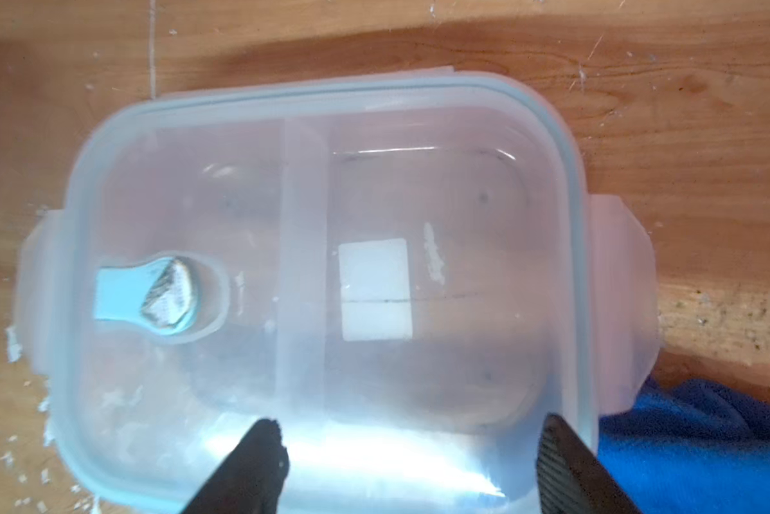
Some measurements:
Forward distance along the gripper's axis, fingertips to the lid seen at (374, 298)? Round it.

11 centimetres

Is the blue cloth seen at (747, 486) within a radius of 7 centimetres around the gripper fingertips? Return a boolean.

false

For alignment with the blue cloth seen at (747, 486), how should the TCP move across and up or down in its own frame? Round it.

right by 11 centimetres and down by 6 centimetres

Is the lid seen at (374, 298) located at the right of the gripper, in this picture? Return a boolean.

false

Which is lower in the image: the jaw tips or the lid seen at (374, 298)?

the jaw tips

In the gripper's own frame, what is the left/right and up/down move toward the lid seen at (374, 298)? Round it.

left by 2 centimetres and down by 5 centimetres

